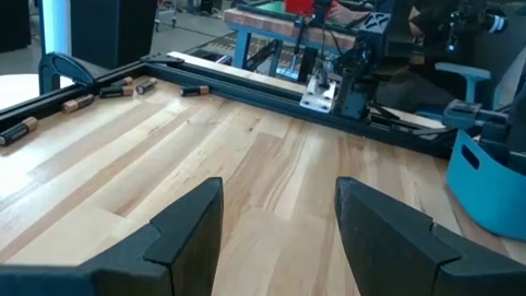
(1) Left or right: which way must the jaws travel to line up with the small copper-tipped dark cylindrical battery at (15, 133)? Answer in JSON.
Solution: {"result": "left"}
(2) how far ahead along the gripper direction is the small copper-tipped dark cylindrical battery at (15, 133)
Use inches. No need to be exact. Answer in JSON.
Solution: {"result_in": 10}
